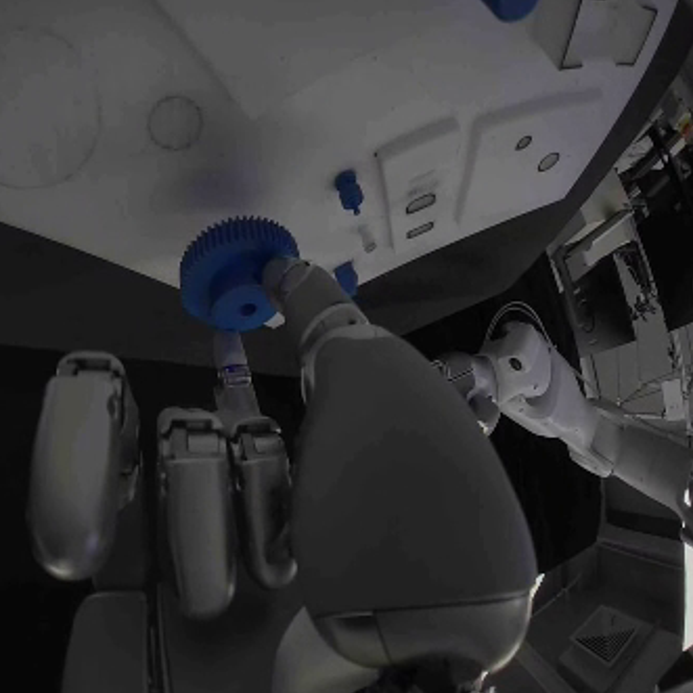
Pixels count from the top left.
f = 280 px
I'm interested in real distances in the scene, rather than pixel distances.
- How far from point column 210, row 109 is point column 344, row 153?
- 7.8 centimetres
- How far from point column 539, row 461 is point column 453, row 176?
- 128.0 centimetres
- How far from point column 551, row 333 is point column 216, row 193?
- 152.5 centimetres
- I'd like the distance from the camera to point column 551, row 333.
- 121.3 centimetres
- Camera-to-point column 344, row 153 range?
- 15.0 centimetres
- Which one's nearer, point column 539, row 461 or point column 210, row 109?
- point column 210, row 109
